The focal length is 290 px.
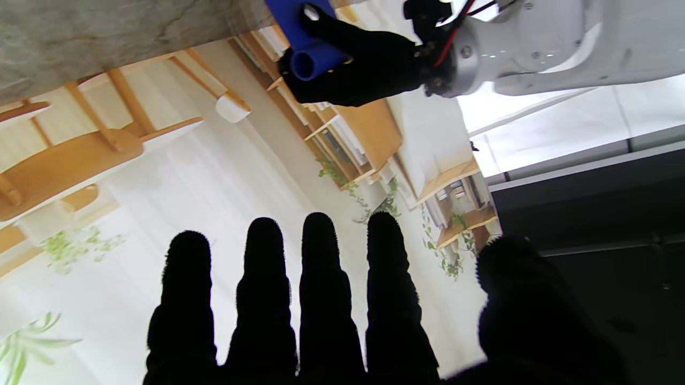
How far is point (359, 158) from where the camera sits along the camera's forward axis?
594mm

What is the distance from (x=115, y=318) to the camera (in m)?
0.336

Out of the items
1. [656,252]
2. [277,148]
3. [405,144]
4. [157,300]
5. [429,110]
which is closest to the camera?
[157,300]

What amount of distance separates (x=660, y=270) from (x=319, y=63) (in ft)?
11.466

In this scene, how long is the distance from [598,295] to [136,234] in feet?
11.449

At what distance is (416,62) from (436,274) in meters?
0.544

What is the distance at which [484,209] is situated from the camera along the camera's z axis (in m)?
0.989

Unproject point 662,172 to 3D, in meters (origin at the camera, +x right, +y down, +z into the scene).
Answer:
(2.635, -0.175, 2.300)

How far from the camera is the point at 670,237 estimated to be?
2407mm

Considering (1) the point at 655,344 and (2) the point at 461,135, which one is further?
(1) the point at 655,344

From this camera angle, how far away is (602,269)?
2660 millimetres

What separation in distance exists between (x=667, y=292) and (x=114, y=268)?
3.510 m

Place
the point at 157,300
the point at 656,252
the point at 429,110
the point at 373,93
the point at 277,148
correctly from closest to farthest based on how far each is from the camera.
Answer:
the point at 373,93 < the point at 157,300 < the point at 277,148 < the point at 429,110 < the point at 656,252

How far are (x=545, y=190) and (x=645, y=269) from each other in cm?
101.0

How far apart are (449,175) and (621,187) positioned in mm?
2761

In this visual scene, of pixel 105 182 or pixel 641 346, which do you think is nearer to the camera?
pixel 105 182

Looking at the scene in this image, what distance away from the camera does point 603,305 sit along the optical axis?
248.1cm

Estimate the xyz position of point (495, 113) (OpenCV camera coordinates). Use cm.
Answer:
(86.4, -43.9, 156.4)

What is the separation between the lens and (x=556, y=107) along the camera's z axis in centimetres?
143.7

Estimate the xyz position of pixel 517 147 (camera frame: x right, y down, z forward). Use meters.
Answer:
(1.013, -0.260, 1.612)

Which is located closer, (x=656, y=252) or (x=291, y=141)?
(x=291, y=141)

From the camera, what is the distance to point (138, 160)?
39.4cm

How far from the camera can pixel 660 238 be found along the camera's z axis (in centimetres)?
245.9
